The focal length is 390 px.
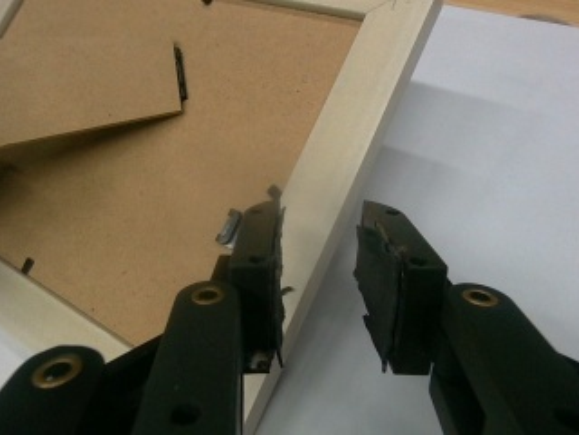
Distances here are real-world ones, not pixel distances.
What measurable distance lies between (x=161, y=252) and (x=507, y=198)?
158 mm

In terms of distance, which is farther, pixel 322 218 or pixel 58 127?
pixel 58 127

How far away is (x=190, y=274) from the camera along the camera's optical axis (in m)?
0.136

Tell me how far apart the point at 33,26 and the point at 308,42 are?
163 mm

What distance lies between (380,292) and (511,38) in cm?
24.0

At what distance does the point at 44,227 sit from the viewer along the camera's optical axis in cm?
16.7

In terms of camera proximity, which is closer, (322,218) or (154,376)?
(154,376)

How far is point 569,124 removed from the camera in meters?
0.207

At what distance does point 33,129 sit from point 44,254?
5.2 cm

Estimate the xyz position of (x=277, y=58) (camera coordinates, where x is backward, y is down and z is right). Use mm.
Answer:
(-164, -66, -5)

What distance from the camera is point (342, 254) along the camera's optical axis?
0.600 ft

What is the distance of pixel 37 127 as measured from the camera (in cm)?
15.4

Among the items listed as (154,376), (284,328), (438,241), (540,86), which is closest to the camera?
(154,376)

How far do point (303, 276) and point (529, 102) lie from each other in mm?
185

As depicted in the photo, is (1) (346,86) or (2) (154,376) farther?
(1) (346,86)

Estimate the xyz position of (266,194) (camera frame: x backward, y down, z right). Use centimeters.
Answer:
(-14.0, -0.8, -0.8)

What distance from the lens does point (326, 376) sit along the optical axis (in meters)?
0.155

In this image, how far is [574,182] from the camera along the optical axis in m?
0.188

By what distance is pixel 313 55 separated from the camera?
0.523ft

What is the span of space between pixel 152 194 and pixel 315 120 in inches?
2.85

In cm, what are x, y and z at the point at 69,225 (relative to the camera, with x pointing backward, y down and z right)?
(-16.5, 0.3, -9.4)

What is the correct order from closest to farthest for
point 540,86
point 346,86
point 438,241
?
point 346,86, point 438,241, point 540,86

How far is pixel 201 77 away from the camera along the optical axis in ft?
0.565
